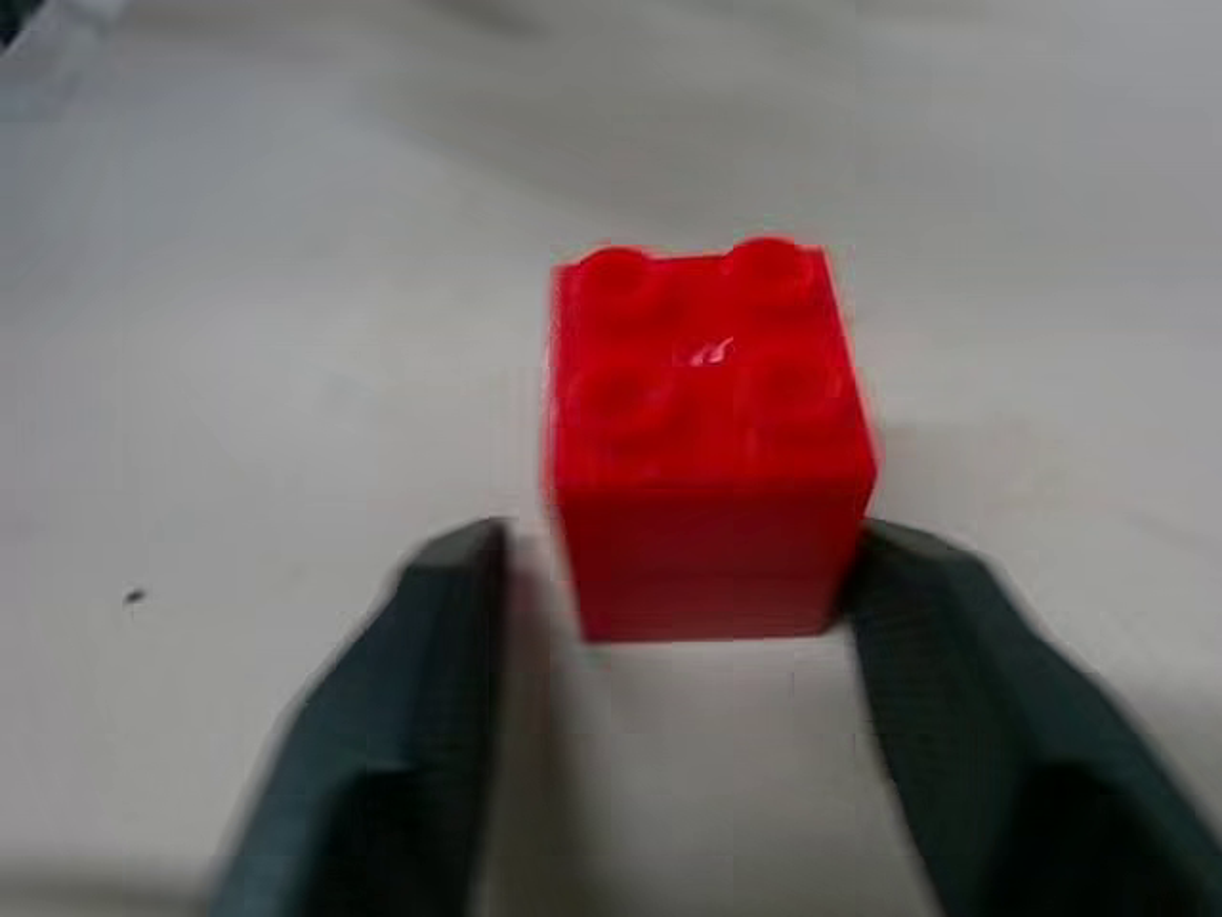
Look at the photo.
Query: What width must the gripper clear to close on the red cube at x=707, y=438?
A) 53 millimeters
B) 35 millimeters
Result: B
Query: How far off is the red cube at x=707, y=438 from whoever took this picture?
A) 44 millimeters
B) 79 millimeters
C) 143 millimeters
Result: B
